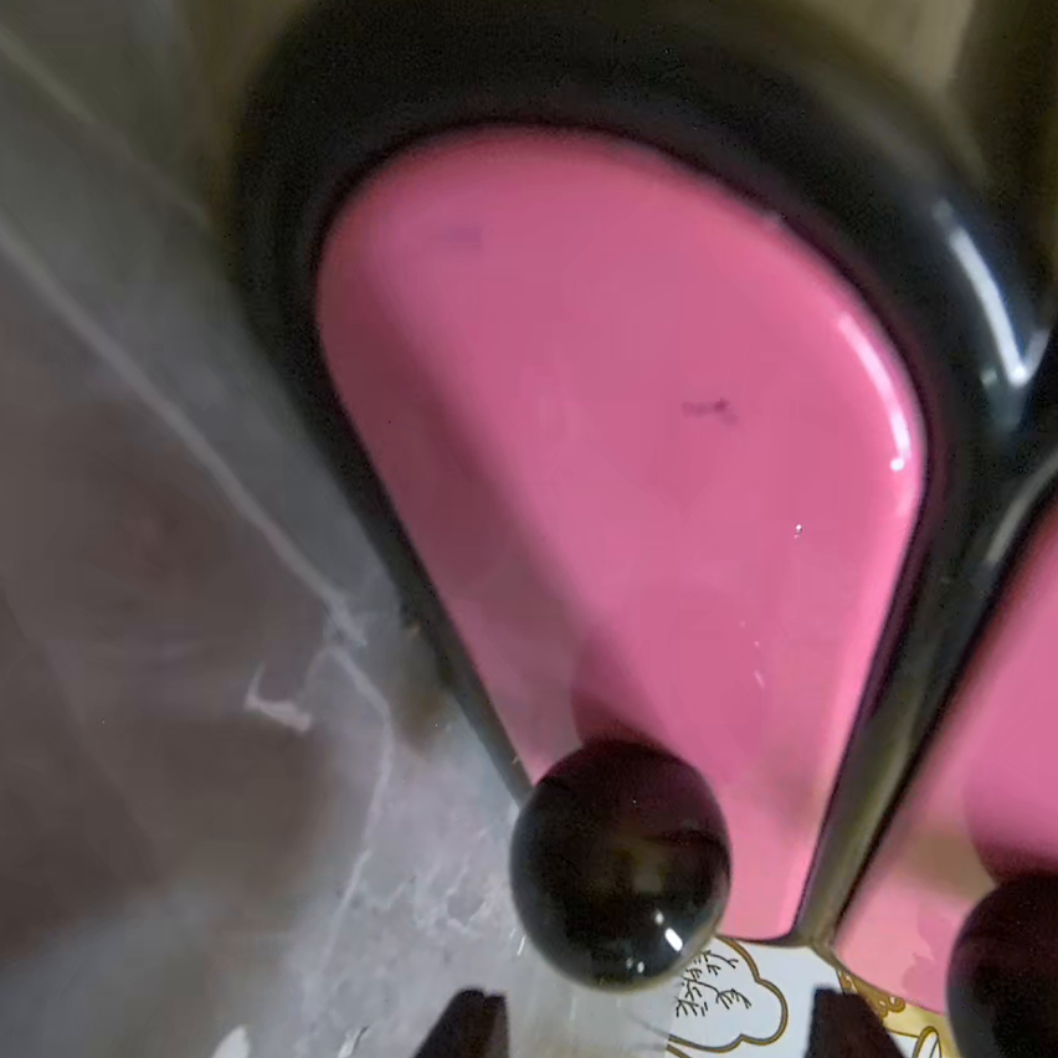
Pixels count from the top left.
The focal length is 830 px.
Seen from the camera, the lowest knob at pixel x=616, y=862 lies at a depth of 10 centimetres.
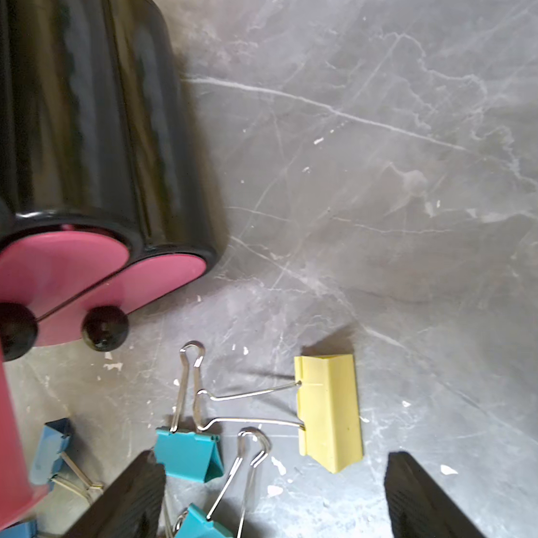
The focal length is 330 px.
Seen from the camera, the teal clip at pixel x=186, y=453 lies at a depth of 21 centimetres.
